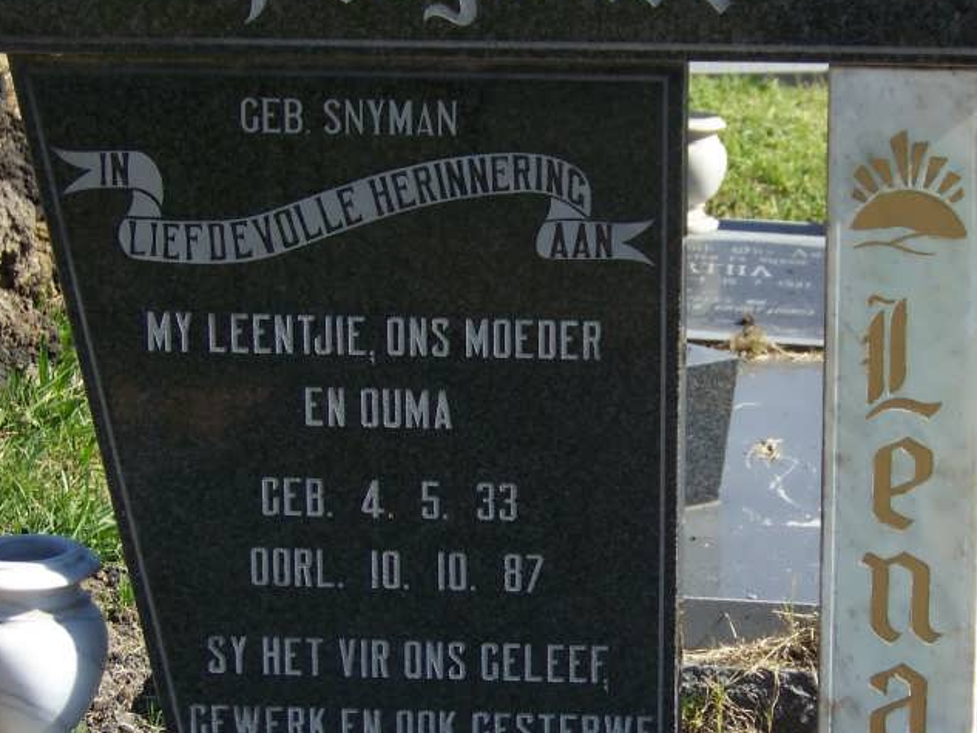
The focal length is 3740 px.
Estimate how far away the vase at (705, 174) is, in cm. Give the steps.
Opposite edges: (706, 114), (706, 233)
Actual size ≈ 19.7 cm
Size in pixels = 233 − 114 = 119 px
Distance = focal length × actual size / size in pixels = 3740 × 19.7 / 119 = 619.1 cm
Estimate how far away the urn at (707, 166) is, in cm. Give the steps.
Opposite edges: (706, 114), (706, 233)
Actual size ≈ 19.6 cm
Size in pixels = 233 − 114 = 119 px
Distance = focal length × actual size / size in pixels = 3740 × 19.6 / 119 = 616.0 cm
